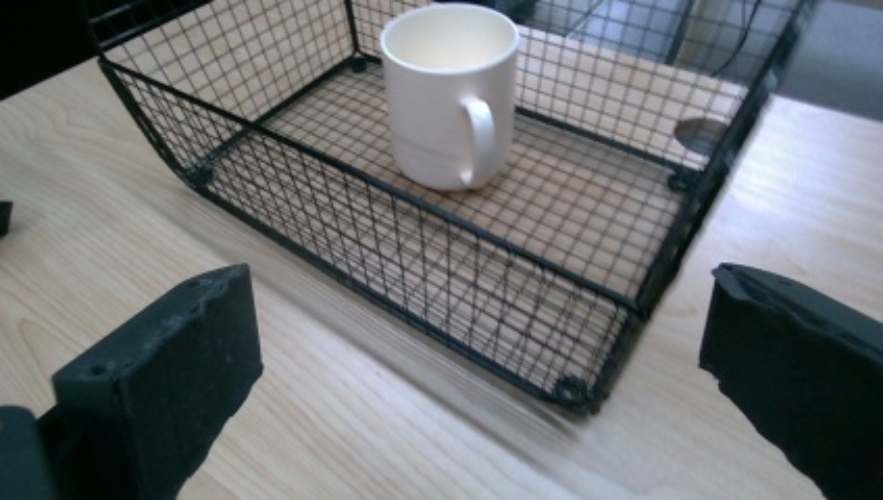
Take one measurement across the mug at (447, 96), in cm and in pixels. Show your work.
Physical size ≈ 7.7 cm
Edge pixels: (387, 93), (515, 101)
Size in the image = √((515 − 387)² + (101 − 93)²) = 128 px
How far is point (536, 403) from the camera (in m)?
0.23
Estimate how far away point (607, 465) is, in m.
0.21
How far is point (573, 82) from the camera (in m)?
0.39
